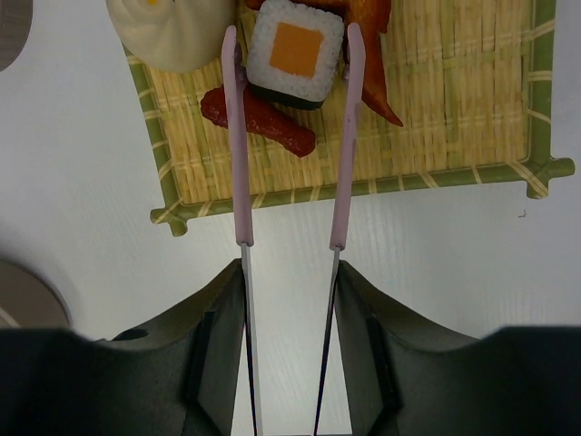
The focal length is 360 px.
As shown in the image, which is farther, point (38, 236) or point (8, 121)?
point (38, 236)

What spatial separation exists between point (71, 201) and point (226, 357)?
0.685 ft

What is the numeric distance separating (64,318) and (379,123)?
0.285 m

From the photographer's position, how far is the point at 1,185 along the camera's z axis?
0.251 meters

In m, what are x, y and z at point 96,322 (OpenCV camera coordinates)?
(-0.165, 0.084, 0.294)

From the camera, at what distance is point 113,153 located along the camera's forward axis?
0.229m

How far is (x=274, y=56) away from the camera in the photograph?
157mm

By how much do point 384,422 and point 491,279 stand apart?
189 mm

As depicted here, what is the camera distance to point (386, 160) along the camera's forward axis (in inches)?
7.80

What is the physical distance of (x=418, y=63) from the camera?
178mm

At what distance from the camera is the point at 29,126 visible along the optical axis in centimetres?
22.9

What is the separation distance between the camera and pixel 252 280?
25.4 centimetres

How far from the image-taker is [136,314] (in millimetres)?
284

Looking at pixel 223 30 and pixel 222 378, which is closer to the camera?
pixel 222 378

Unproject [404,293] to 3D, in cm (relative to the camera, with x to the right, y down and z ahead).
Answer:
(7.5, 4.9, 24.1)

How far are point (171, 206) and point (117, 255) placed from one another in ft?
0.283

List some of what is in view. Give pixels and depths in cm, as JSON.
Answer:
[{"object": "yellow woven mat", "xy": [454, 109], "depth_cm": 18.1}, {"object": "cream ball", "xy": [172, 32], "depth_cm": 15.7}, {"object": "red sausage", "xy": [263, 123], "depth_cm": 18.5}]

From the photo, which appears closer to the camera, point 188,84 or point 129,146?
point 188,84
